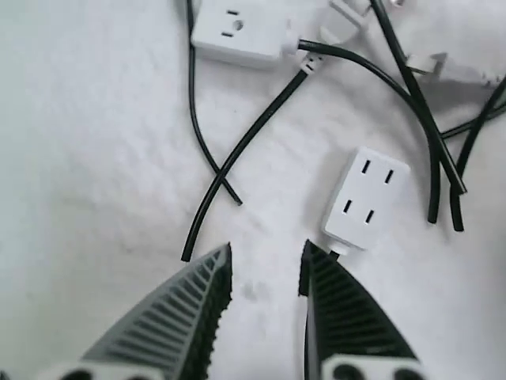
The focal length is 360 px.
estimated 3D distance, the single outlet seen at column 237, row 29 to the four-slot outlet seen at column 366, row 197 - 11 centimeters.
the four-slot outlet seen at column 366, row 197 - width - 3 centimeters.
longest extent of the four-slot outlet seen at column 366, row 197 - 5 centimeters.
